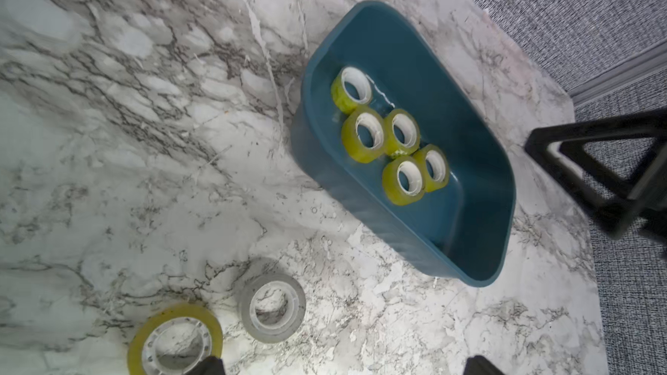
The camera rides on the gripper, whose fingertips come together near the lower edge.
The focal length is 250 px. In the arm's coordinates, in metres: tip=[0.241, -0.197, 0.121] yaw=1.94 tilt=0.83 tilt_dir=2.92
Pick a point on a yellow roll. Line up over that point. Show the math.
Yellow roll: pixel (174, 348)
Where the gripper would land: (268, 325)
Gap right in the image ~ -0.055 m
Gap up in the image ~ -0.011 m
Image right, in the arm's axes = (cos(yaw), sin(yaw)) = (cos(1.94), sin(1.94)) = (-0.361, 0.933)
Image up, in the arm's axes = (-sin(yaw), cos(yaw)) = (-0.933, -0.361)
Move = gap right * image right + gap up * image up = -0.055 * (-0.361, 0.933) + (-0.011) * (-0.933, -0.361) = (0.030, -0.047) m
Target = tip + move = (0.241, -0.197) + (0.030, -0.047) = (0.271, -0.244) m
Length of the move = sqrt(0.030**2 + (-0.047)**2) = 0.056 m
Lined up to begin with (within 0.02 m)? 0.056 >= 0.02, so no
